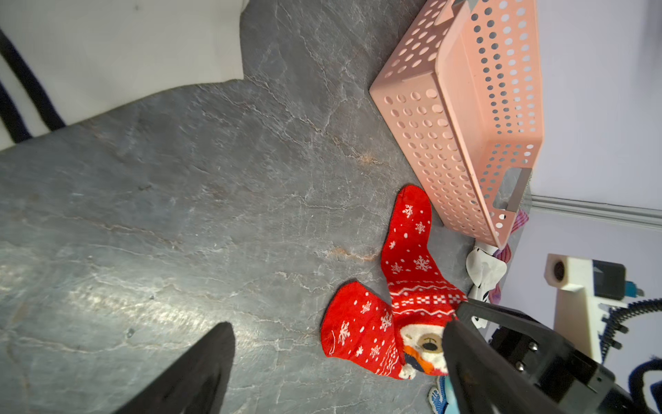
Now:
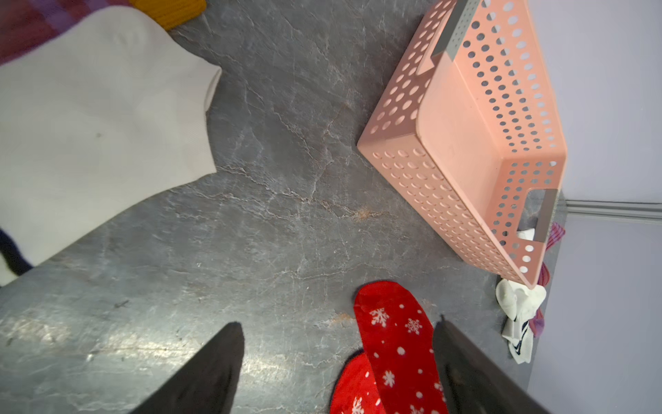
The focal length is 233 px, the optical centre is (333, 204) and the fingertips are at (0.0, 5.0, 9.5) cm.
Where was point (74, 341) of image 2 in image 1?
[98, 212]
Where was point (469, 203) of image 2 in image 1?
[466, 152]
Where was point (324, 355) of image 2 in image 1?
[320, 282]
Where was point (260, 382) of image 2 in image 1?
[263, 293]
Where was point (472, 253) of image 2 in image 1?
[454, 214]
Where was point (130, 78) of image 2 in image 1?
out of view
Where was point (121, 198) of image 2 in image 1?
[154, 81]
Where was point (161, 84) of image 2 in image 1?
out of view
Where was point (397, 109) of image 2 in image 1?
[413, 55]
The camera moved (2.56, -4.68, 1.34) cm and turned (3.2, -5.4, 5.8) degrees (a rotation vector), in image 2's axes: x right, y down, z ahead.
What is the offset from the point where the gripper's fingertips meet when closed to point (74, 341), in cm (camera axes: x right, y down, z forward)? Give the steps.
In image 1: (98, 212)
Lens distortion: small, but non-square pixels can throw off triangulation
Depth ≈ 13.1 cm
Right of the camera ≈ -14.6 cm
Down from the camera ≈ 7.2 cm
Offset = (right, down, depth) − fingertips = (-14.6, 7.2, 13.1) − (0.0, 5.0, 9.5) = (-14.6, 2.2, 3.6) cm
If I closed now, would that point be between the fingertips? no
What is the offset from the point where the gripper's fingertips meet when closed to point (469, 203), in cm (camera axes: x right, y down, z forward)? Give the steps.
In image 1: (466, 152)
Lens distortion: small
Without the rotation = (466, 152) rotated by (-3.2, 5.4, -5.8) degrees = (489, 148)
Shift in y = 148 − 203 = -55 px
Pixels from centre = 148 − 204 = -56 px
Depth = (focal length × move down − pixels from centre × move ahead) ÷ shift = (233 × (-4.68) − (-56) × 1.34) ÷ (-55) = (-1090.44 − (-75.04)) ÷ (-55) = -1015.4 ÷ (-55) = 18.5 cm
Right of the camera = (x − centre x) × depth ÷ focal length = (469 − 333) × 18.5 ÷ 233 = 10.8 cm
Down from the camera = (y − centre y) × depth ÷ focal length = (203 − 204) × 18.5 ÷ 233 = -0.1 cm
Offset = (right, down, depth) − fingertips = (10.8, -0.1, 18.5) − (0.0, 5.0, 9.5) = (10.8, -5.1, 9.0) cm
If I closed now, would that point be between the fingertips? no
